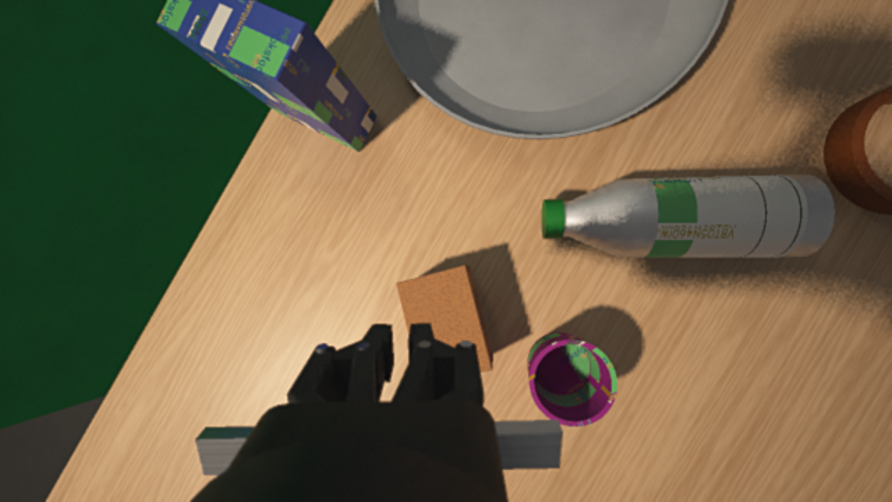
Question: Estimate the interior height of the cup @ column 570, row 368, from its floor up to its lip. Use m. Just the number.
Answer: 0.049

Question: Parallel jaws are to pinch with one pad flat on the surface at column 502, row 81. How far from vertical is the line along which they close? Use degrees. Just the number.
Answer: 0

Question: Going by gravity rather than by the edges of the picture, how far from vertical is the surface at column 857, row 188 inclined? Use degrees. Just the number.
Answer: 0

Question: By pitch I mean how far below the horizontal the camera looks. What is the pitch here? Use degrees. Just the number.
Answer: 82

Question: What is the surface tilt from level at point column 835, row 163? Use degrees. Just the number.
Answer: 90

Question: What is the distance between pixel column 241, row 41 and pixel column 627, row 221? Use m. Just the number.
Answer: 0.257

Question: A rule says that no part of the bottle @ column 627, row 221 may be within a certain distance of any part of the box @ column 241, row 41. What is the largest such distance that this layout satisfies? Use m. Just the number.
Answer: 0.160

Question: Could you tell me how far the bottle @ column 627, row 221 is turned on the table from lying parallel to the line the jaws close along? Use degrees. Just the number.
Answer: 1

